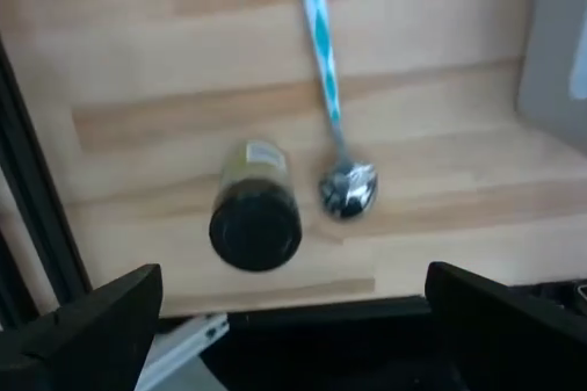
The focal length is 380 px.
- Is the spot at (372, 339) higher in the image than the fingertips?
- no
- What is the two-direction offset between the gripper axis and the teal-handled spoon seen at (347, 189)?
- 5.3 cm right, 2.3 cm down
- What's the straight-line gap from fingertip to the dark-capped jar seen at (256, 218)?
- about 7.0 cm
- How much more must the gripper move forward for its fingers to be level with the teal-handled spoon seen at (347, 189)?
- about 17.0 cm
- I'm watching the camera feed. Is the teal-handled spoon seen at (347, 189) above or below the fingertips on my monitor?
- above
